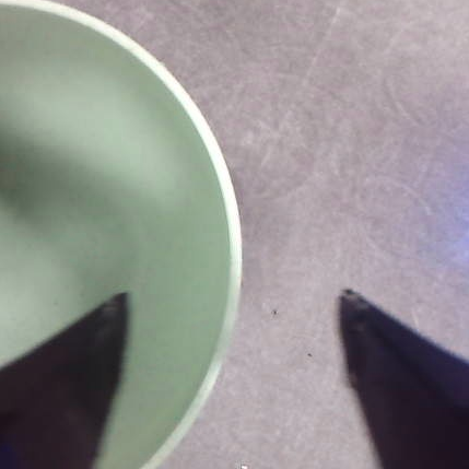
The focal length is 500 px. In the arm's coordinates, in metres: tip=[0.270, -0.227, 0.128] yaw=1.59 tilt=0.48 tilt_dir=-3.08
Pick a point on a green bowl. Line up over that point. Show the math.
Green bowl: pixel (42, 197)
Going straight down, the gripper lands at: (235, 302)
Offset right in the picture ≈ -0.093 m
Offset up in the picture ≈ 0.045 m
Picture right, in the arm's axes = (cos(yaw), sin(yaw)) = (cos(1.59), sin(1.59)) = (-0.019, 1.000)
Picture up, in the arm's axes = (-sin(yaw), cos(yaw)) = (-1.000, -0.019)
Move = offset right × picture right + offset up × picture up = -0.093 × (-0.019, 1.000) + 0.045 × (-1.000, -0.019) = (-0.043, -0.094) m
Goal = tip + move = (0.270, -0.227) + (-0.043, -0.094) = (0.227, -0.321) m
Length of the move = √((-0.043)² + (-0.094)²) = 0.103 m
Lined up before the move (within 0.02 m)? 0.103 ≥ 0.02, so no
